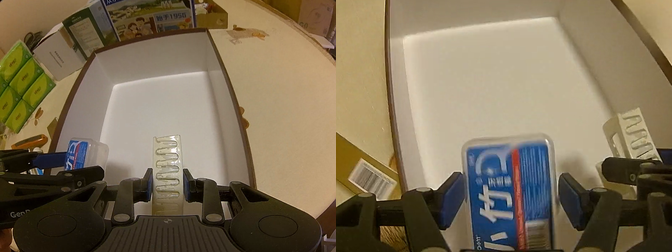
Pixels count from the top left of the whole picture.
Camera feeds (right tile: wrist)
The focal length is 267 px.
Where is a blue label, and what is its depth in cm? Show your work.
Pixel: (509, 190)
Edge pixels: (467, 195), (555, 192)
Size in the image = sqrt((555 - 467)**2 + (195 - 192)**2) = 88 px
True size ~ 4.9 cm
Distance from the camera = focal length * true size / size in the image = 267 * 4.9 / 88 = 14.9 cm
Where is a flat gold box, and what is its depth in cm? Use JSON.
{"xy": [337, 154], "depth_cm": 19.3}
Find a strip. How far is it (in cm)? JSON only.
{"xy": [631, 129], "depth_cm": 18.6}
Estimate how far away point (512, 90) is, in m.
0.323
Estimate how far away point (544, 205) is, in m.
0.141
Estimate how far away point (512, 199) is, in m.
0.141
